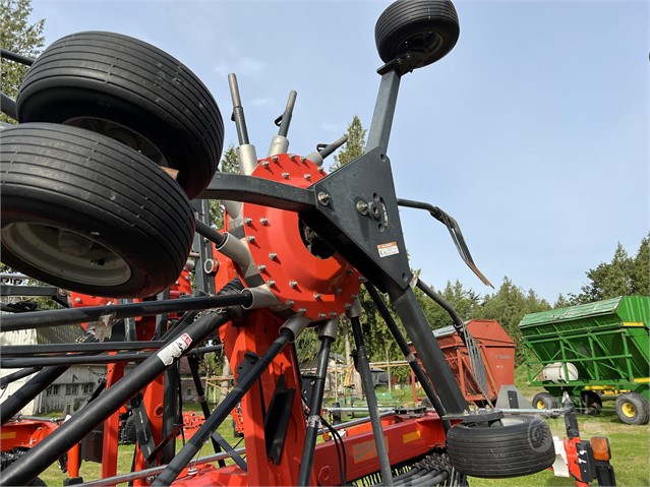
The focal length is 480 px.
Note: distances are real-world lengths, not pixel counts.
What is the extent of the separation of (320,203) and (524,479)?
5.91 m

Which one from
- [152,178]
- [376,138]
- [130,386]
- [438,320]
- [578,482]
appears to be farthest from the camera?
[438,320]

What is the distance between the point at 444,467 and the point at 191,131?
3137 millimetres

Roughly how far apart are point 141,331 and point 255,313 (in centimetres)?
216

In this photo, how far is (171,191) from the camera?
141cm

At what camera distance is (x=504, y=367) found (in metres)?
11.8

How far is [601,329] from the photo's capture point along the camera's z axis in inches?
476

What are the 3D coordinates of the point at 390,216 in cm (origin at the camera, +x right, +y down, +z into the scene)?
(36, -15, 262)

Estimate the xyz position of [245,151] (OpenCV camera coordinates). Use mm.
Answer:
(-473, -545, 2834)

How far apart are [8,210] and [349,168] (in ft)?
5.19

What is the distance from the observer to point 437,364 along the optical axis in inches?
100

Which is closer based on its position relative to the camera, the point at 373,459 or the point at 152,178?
the point at 152,178

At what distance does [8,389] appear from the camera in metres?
15.8

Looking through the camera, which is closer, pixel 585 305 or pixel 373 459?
pixel 373 459

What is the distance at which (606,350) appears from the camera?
12141 mm

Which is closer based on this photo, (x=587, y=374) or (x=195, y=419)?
(x=195, y=419)

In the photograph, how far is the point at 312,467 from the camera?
2432mm

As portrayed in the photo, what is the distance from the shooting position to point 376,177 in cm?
263

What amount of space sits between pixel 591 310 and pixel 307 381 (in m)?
11.7

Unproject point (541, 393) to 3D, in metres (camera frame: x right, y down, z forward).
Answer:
(6.09, 4.23, 13.37)

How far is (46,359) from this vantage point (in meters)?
2.17

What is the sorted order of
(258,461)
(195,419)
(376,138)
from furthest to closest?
1. (195,419)
2. (376,138)
3. (258,461)

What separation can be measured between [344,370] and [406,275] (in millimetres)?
16142
